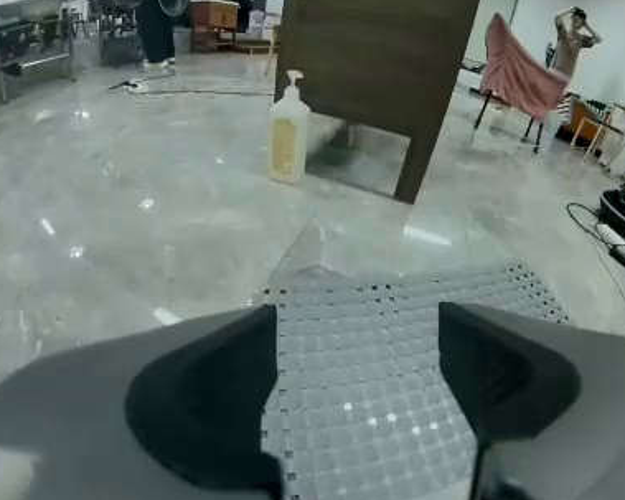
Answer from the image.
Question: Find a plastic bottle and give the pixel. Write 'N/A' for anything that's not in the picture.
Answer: <286, 131>

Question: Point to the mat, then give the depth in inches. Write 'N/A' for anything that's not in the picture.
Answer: <373, 395>, 13.7 inches

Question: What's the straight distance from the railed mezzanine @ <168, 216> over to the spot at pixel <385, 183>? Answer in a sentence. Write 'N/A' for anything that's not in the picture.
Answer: N/A

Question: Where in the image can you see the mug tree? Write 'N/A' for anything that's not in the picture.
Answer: N/A

